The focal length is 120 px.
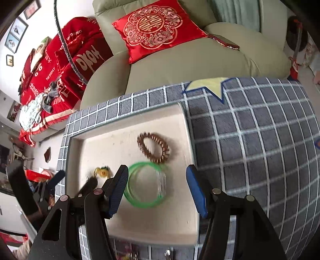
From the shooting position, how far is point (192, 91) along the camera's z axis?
0.725 ft

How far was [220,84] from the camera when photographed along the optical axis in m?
0.20

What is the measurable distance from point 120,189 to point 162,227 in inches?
4.72

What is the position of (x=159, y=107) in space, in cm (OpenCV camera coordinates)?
(0.4, -4.8, 19.4)

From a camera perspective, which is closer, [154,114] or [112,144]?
[154,114]

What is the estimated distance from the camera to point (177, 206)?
16.0 centimetres

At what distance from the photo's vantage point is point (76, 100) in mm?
691

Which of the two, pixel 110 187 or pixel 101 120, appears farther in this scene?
pixel 101 120

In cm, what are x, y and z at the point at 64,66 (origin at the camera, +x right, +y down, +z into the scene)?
(-67.6, -51.8, 59.9)

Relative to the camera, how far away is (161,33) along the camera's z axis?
423 millimetres

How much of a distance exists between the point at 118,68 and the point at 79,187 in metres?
0.53

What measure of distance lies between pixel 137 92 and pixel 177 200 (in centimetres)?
23.7

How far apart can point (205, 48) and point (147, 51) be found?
268mm

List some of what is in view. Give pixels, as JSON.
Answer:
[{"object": "brown bead bracelet", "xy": [154, 148]}, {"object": "green bangle", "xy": [147, 185]}]

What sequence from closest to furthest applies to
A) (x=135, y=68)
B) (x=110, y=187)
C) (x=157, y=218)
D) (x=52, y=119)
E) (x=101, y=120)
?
(x=110, y=187), (x=157, y=218), (x=101, y=120), (x=135, y=68), (x=52, y=119)

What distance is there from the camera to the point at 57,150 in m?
1.34

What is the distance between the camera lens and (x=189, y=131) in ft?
0.64

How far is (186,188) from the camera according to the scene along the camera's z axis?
165 mm
